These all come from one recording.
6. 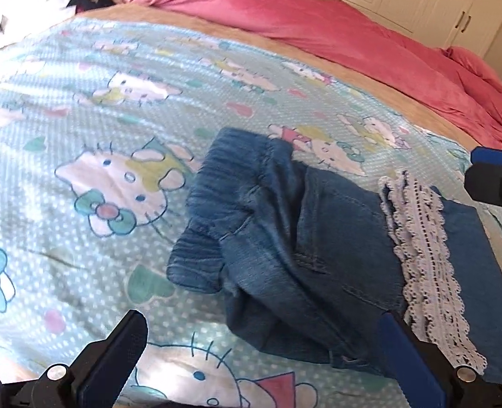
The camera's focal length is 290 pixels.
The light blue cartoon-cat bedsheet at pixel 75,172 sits 0.198 m from the camera.
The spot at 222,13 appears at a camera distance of 0.657 m.
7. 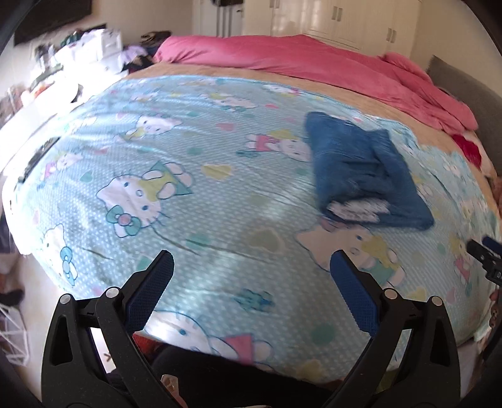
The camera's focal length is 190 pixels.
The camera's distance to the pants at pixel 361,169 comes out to 0.183 m.
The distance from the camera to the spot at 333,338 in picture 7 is 0.123 m.
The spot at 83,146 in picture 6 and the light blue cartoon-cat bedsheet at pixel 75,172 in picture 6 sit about 0.032 m from each other.
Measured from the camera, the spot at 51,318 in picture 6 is 0.134 m away.
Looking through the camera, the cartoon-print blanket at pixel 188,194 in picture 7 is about 0.202 m away.
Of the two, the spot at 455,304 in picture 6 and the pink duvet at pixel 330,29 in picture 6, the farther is the pink duvet at pixel 330,29 in picture 6.
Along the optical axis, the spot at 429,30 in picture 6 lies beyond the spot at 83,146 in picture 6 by 1.731 m.
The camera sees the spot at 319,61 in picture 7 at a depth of 0.570 m.
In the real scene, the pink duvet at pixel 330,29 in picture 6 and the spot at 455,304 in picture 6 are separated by 0.749 m, point to point.
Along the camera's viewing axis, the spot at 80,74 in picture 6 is 0.315 m out.
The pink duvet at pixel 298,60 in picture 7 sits 0.570 m from the camera.
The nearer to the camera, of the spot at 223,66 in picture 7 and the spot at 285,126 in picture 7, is the spot at 285,126 in picture 7.
